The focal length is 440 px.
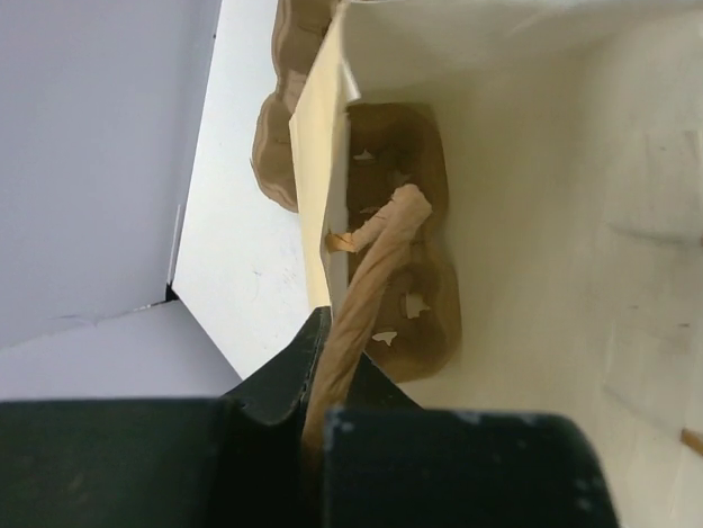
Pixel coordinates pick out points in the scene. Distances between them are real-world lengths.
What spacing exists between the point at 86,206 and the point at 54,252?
0.271 feet

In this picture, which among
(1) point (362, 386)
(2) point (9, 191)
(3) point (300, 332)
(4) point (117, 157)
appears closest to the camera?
(1) point (362, 386)

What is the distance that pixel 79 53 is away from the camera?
1.612 ft

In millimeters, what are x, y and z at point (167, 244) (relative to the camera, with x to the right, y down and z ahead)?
(-319, -33, 762)

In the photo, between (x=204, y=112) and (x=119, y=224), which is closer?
(x=204, y=112)

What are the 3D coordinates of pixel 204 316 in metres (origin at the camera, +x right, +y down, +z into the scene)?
(-0.245, 0.088, 0.732)

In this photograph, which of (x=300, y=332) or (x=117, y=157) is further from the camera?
(x=117, y=157)

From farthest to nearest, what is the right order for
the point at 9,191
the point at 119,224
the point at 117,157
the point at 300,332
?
the point at 119,224 > the point at 117,157 > the point at 9,191 > the point at 300,332

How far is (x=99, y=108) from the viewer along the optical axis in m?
0.54

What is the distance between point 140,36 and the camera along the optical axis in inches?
20.61

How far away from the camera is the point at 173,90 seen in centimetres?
59.7

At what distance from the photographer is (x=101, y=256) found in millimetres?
681

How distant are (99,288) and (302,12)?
55.8 centimetres

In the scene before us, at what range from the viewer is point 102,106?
54.6 cm

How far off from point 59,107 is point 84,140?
0.170 feet

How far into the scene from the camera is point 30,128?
0.50m

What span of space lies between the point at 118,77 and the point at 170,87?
6.8cm

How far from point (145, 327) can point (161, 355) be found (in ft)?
0.22

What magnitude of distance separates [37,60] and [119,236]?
27.8 cm

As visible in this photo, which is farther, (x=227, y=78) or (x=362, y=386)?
(x=227, y=78)

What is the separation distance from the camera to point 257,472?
0.159ft

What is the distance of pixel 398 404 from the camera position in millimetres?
79

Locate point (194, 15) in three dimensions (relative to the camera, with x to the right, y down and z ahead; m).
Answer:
(-0.197, -0.311, 0.551)
